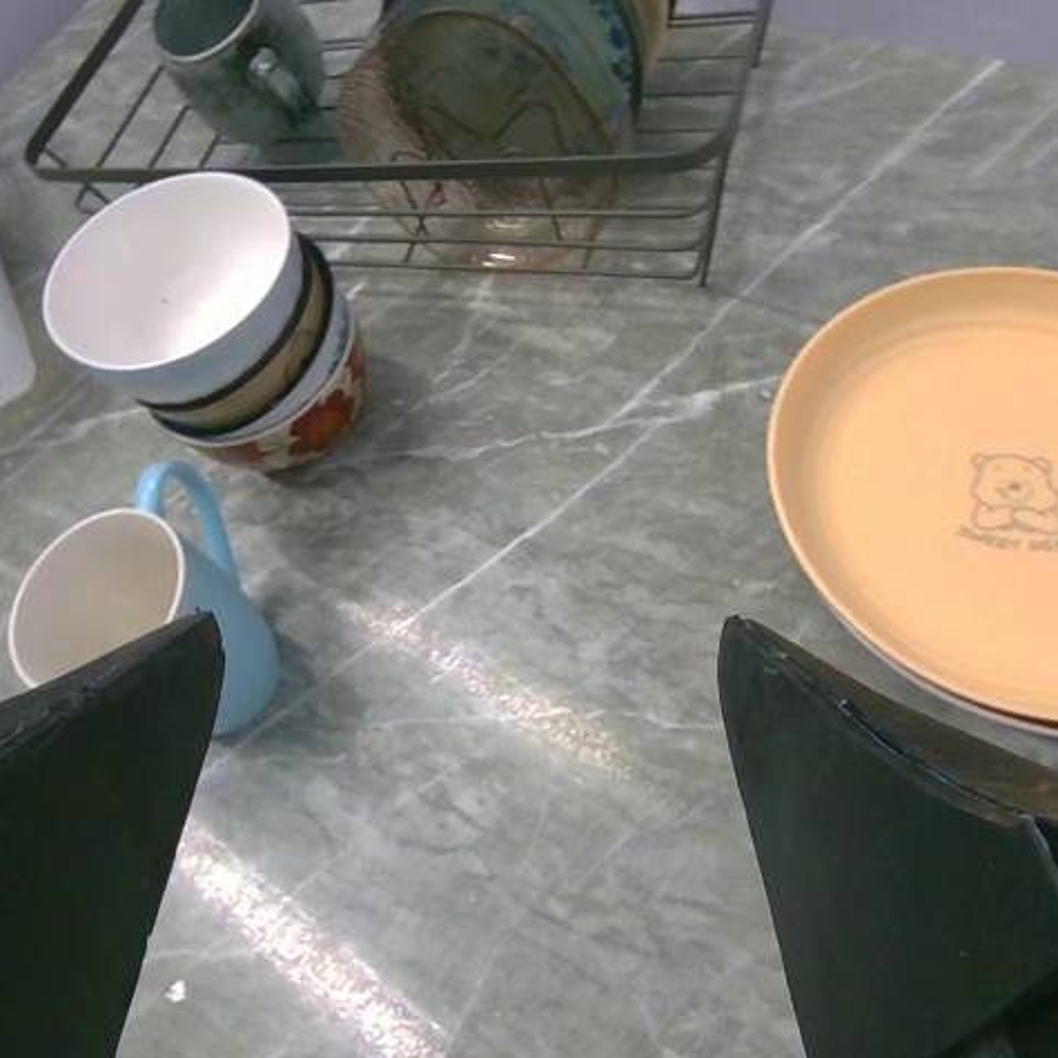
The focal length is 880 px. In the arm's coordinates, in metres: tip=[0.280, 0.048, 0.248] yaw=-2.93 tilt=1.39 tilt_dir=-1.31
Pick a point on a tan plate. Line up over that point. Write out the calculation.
Tan plate: pixel (981, 444)
Going straight down, the gripper lands at: (645, 854)
Gap right in the picture ≈ 0.156 m
Gap up in the picture ≈ 0.154 m
Picture right, in the arm's axes = (cos(yaw), sin(yaw)) = (cos(-2.93), sin(-2.93)) = (-0.978, -0.210)
Picture up, in the arm's axes = (-sin(yaw), cos(yaw)) = (0.210, -0.978)
Move = gap right × picture right + gap up × picture up = 0.156 × (-0.978, -0.210) + 0.154 × (0.210, -0.978) = (-0.120, -0.183) m
Goal = tip + move = (0.280, 0.048) + (-0.120, -0.183) = (0.160, -0.135) m
Distance to move = √((-0.120)² + (-0.183)²) = 0.219 m
Lined up before moving (within 0.02 m)? 0.219 ≥ 0.02, so no
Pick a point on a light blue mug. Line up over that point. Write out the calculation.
Light blue mug: pixel (119, 573)
Going straight down, the gripper lands at: (645, 854)
Gap right in the picture ≈ -0.214 m
Gap up in the picture ≈ 0.114 m
Picture right, in the arm's axes = (cos(yaw), sin(yaw)) = (cos(-2.93), sin(-2.93)) = (-0.978, -0.210)
Picture up, in the arm's axes = (-sin(yaw), cos(yaw)) = (0.210, -0.978)
Move = gap right × picture right + gap up × picture up = -0.214 × (-0.978, -0.210) + 0.114 × (0.210, -0.978) = (0.233, -0.067) m
Goal = tip + move = (0.280, 0.048) + (0.233, -0.067) = (0.513, -0.019) m
Distance to move = √(0.233² + (-0.067)²) = 0.242 m
Lined up before moving (within 0.02 m)? 0.242 ≥ 0.02, so no
